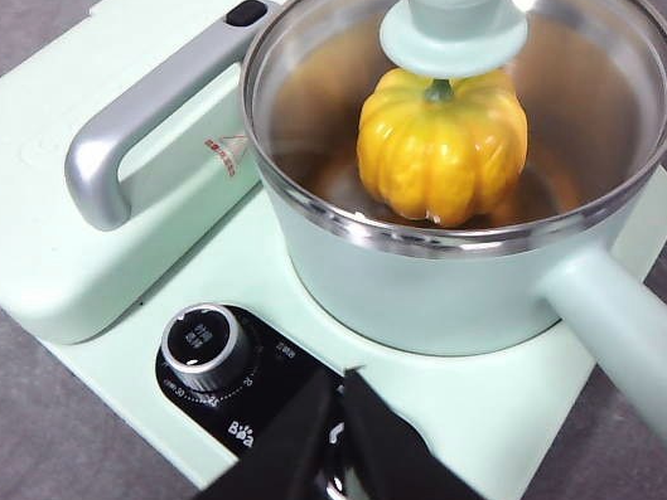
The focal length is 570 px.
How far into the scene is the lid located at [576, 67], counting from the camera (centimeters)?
24 centimeters.
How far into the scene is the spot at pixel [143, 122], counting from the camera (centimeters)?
25 centimeters.
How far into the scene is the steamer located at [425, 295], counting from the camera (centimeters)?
20 centimeters.
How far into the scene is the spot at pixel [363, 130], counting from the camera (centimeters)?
26 centimeters.
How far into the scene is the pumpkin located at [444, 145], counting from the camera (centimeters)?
24 centimeters.
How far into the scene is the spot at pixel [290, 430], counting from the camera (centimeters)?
9 centimeters.
